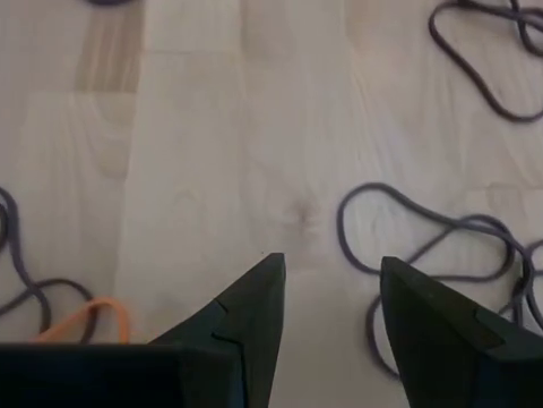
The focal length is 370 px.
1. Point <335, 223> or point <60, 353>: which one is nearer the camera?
Point <60, 353>
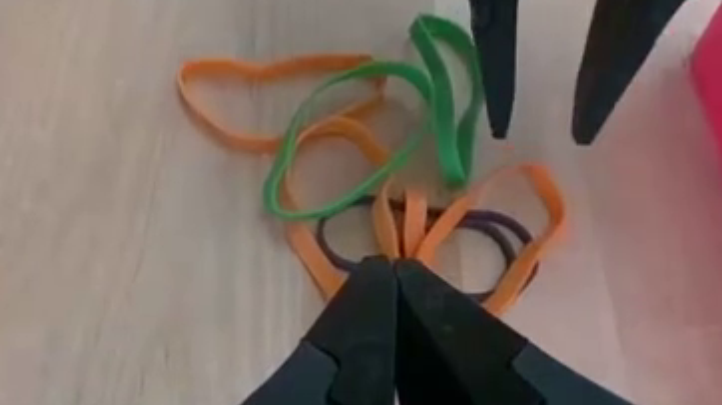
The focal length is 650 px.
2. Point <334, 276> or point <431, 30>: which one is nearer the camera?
Point <334, 276>
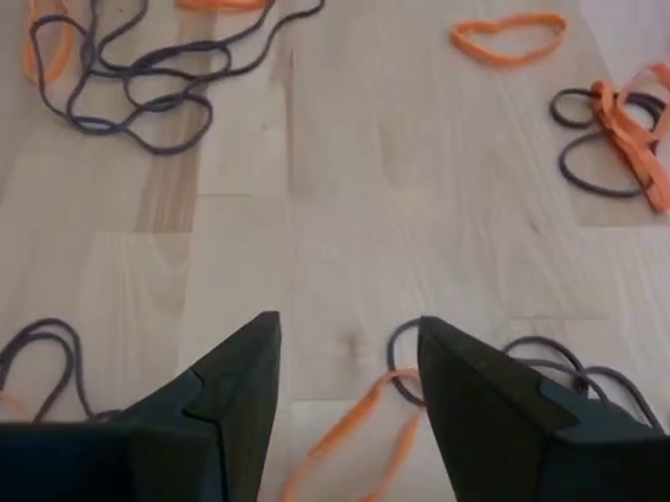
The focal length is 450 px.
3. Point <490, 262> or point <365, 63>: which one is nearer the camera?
Point <490, 262>
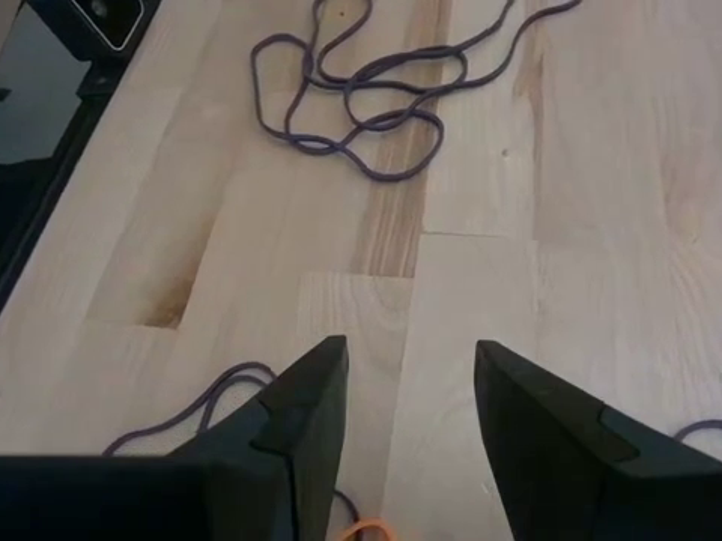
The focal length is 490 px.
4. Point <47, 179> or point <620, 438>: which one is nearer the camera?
Point <620, 438>
